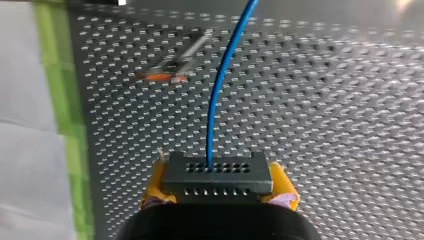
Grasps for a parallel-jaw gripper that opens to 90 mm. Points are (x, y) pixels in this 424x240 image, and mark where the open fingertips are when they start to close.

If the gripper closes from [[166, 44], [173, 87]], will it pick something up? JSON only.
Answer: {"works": true}

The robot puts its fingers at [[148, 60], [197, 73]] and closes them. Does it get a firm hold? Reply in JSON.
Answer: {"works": true}

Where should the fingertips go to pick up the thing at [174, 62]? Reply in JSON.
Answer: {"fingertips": [[170, 51], [175, 81]]}

